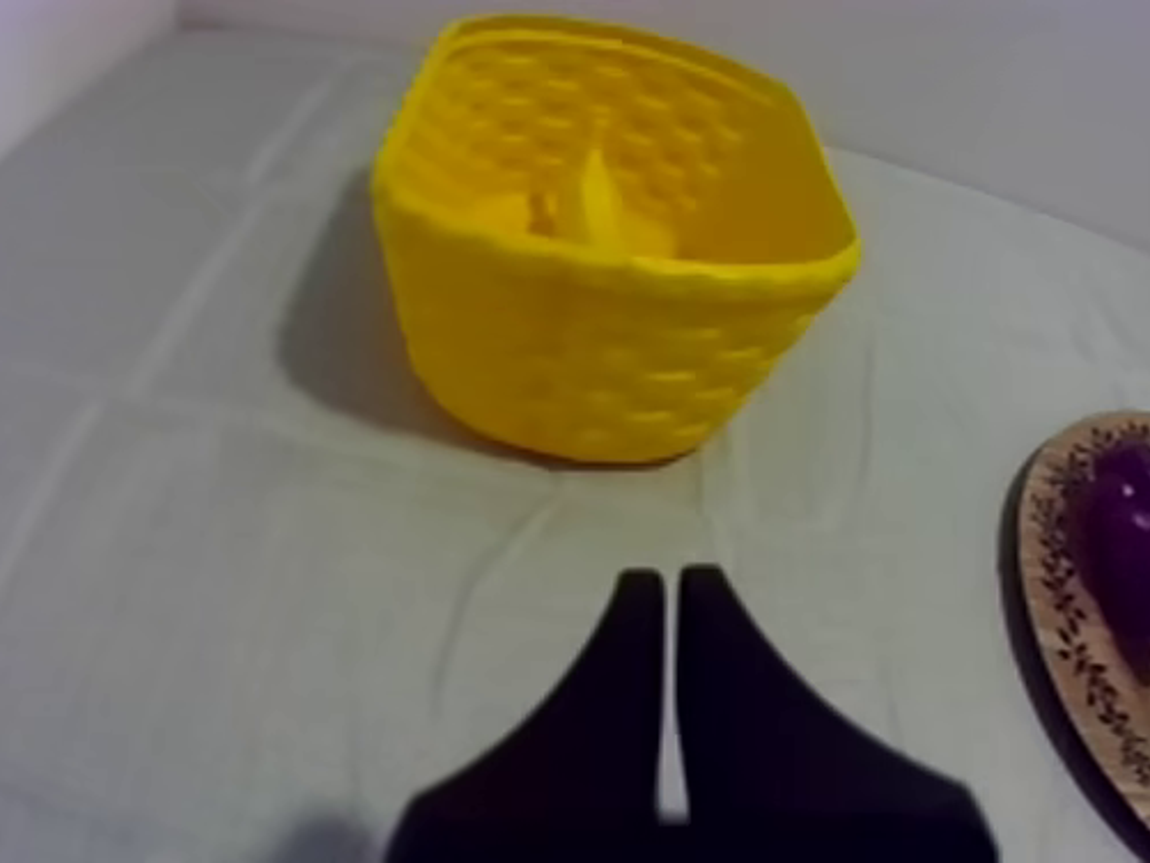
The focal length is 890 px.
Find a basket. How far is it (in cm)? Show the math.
Position in the image: (591, 345)
Edge pixels: (374, 188), (828, 301)
Size in the image = √((828 − 374)² + (301 − 188)²) = 468 px
True size ≈ 18.0 cm
Depth = focal length × true size ÷ size in the image = 890 × 18.0 ÷ 468 = 34.2 cm
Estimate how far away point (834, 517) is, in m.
0.403
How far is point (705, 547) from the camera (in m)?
0.375
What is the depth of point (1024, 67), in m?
0.655
